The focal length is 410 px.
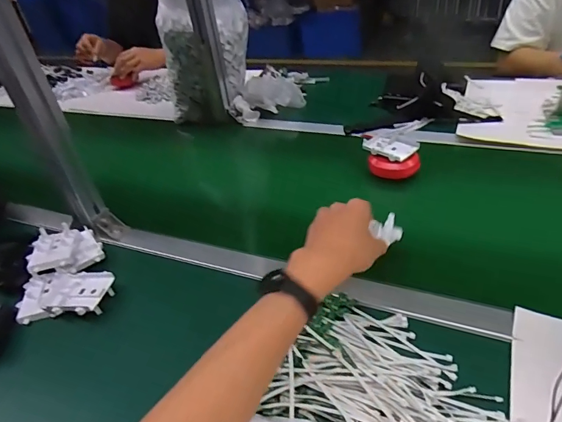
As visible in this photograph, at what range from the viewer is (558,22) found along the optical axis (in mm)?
1001

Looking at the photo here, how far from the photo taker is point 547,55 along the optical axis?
3.435 feet

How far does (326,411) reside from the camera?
0.409 meters

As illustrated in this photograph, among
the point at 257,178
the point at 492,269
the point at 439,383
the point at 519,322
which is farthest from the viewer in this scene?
the point at 257,178

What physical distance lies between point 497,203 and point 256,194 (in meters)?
0.586

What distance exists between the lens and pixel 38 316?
556 mm

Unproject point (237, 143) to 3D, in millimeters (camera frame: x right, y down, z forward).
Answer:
(-110, -171, 1040)

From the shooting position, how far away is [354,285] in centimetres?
60.4

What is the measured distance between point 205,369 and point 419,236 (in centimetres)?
54.1

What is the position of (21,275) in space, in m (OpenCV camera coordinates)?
(-0.373, 0.092, 0.597)

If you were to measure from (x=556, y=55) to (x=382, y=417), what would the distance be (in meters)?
1.068

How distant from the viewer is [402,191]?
2.463 feet

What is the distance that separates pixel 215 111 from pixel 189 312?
53.5 centimetres

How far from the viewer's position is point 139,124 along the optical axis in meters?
1.659

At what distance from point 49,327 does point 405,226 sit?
1.928 feet

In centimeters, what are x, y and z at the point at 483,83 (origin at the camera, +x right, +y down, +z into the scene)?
(49.5, -31.2, 99.8)

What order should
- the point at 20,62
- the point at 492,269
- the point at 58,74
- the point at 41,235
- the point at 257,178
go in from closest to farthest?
the point at 20,62
the point at 41,235
the point at 492,269
the point at 257,178
the point at 58,74

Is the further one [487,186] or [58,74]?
[58,74]

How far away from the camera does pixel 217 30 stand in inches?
34.76

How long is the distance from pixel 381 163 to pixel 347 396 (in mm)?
429

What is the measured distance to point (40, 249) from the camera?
2.028ft

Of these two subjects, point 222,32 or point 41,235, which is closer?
point 41,235

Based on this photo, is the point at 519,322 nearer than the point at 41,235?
Yes
